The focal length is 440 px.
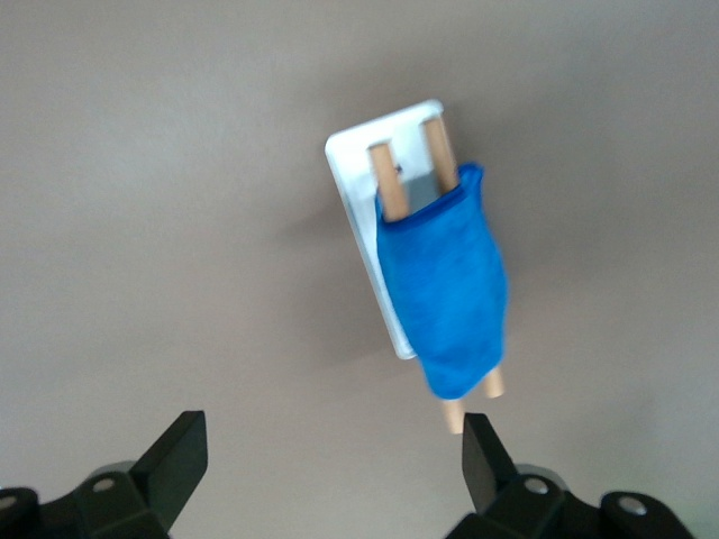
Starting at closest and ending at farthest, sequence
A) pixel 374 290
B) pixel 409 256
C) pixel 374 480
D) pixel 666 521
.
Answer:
1. pixel 666 521
2. pixel 409 256
3. pixel 374 290
4. pixel 374 480

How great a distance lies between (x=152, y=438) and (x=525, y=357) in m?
0.426

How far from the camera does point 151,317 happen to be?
43.1 cm

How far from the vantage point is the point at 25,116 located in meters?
0.358

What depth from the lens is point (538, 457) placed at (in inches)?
21.23

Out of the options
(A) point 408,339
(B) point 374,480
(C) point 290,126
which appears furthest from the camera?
(B) point 374,480

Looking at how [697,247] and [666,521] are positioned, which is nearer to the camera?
[666,521]

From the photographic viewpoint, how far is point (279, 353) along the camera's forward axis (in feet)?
1.500

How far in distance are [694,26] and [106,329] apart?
607mm

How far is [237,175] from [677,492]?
68.4 cm

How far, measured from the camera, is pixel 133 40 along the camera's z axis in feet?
1.130

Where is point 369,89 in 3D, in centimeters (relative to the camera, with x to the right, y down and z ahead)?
(0.5, -15.8, 37.0)

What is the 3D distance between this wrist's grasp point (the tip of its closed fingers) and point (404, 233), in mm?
151

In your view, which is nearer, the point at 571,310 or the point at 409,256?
the point at 409,256

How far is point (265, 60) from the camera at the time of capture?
356mm

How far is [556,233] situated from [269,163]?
28.6 cm

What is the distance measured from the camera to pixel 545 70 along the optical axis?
1.232ft

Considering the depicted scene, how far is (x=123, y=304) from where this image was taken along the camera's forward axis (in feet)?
1.392

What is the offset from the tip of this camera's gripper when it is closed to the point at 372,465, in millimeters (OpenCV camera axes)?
(22, 168, 358)

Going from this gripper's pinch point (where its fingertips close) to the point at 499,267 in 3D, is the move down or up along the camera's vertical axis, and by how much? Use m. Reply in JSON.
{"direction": "up", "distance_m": 0.068}

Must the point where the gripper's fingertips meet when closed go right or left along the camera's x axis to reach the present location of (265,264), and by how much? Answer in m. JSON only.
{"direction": "left", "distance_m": 0.084}

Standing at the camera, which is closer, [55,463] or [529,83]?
[529,83]

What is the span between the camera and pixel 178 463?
129mm

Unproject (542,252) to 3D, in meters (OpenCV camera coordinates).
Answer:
(0.181, -0.022, 0.438)

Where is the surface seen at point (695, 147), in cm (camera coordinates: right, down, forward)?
(31.7, -12.1, 41.1)

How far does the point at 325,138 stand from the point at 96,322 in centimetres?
29.0

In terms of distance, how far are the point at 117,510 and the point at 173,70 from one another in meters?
0.353
